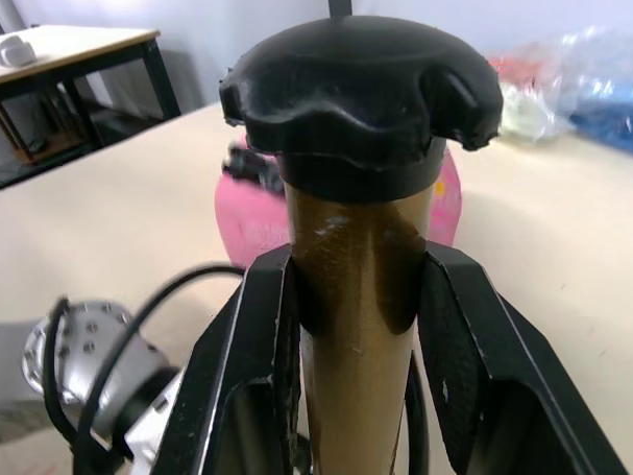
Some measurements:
Input: distance camera pixel (444, 252)
I need it in inches. Roughly is fine. Say it as you would aloud.
Output: three inches
Input: Is pixel (501, 324) at less than 1 inch from the camera? Return a boolean.
Output: false
Input: Distance from camera to pixel (573, 78) minus distance to pixel (462, 282): what is it (inches)? Roughly is fine. Say it as you would aloud.
Output: fifteen inches
Input: what is distance of pixel (156, 297) to the camera
I need it in inches. Roughly is fine. Say it as you would aloud.
Output: eight inches
Input: Give me the depth of pixel (498, 303). I need it in inches. Roughly is fine. Say it as you would aloud.
Output: three inches
Input: Estimate the true distance between pixel (156, 297) and pixel (498, 303). I need it in inches. Roughly is fine. Say it as you would aloud.
Output: seven inches
Input: Roughly how far is pixel (211, 332) from pixel (501, 324) in the actual scene (inches)? Roughly is fine. Say it as you would aloud.
Output: two inches
